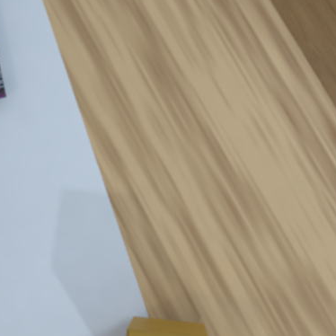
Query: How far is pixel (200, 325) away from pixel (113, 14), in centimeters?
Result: Close to 16.6 cm.
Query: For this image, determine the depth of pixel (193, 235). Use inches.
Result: Somewhere near 9.5 in.
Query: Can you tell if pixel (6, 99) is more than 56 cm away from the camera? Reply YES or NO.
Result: NO.
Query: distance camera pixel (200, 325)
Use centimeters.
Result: Around 22.6 cm.
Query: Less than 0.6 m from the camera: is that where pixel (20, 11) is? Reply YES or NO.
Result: YES.
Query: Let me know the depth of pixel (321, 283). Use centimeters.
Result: Roughly 23.6 cm from the viewpoint.
